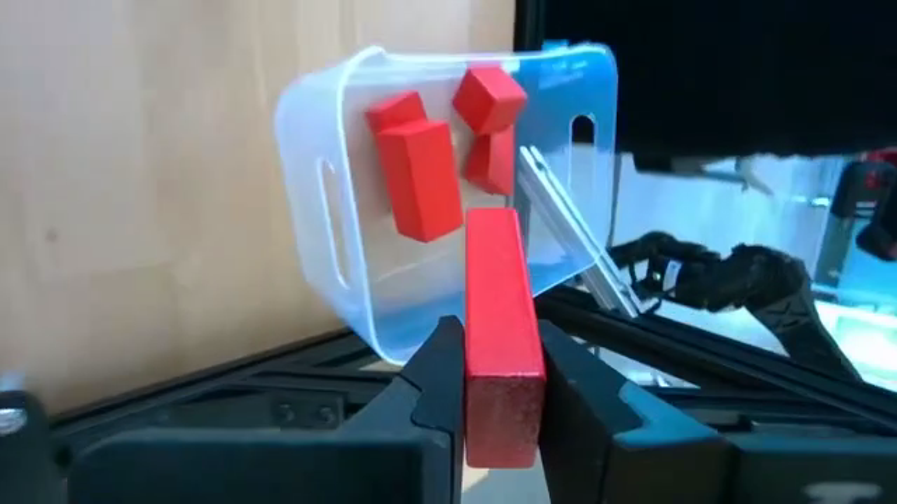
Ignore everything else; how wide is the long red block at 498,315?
Probably around 1.4 centimeters.
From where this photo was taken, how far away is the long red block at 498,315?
9.2 centimeters from the camera.
